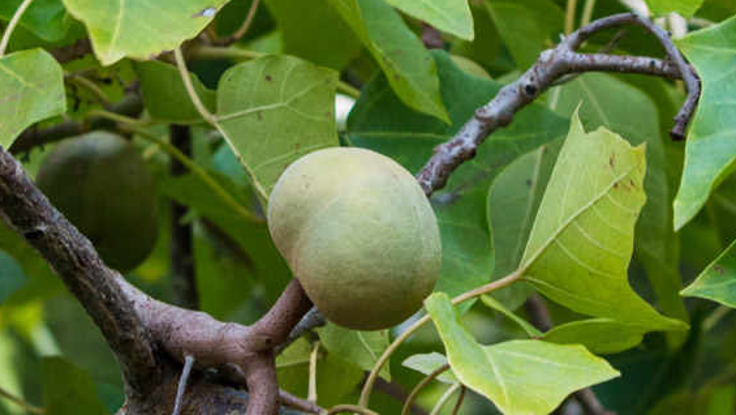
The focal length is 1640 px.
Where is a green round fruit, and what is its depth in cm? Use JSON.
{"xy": [356, 236], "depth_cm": 44.8}
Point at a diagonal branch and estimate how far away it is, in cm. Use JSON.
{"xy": [51, 243], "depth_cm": 45.7}
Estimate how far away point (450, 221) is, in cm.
60.3
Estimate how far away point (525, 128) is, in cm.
63.1
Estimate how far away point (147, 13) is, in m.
0.536
